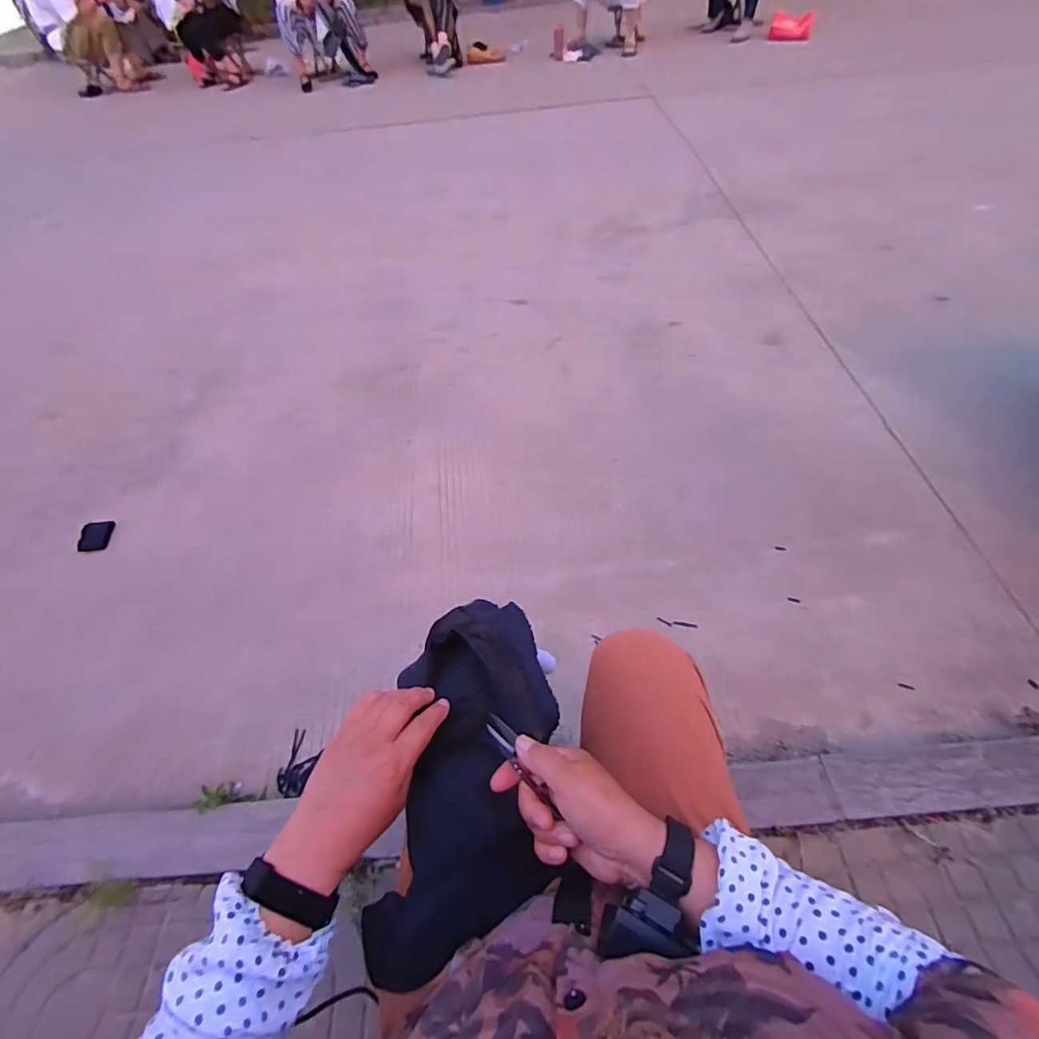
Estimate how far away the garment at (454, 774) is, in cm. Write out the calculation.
Endpoints: (478, 599), (417, 989)
True size ~ 39.2 cm
Size in pixels = sqrt((478 - 417)**2 + (989 - 599)**2) = 395 px
Focal length ~ 470 px
Depth = focal length * true size / size in pixels = 470 * 39.2 / 395 = 46.6 cm
